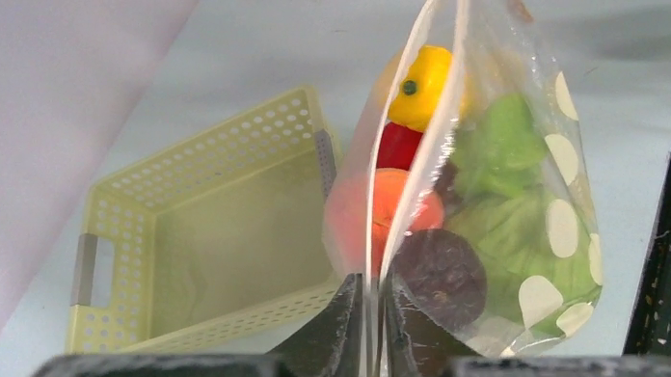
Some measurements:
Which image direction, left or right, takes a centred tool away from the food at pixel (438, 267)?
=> Left
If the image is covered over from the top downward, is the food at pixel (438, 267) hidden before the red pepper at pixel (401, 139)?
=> No
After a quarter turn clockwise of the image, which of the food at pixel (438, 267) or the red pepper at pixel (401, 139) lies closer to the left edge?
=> The food
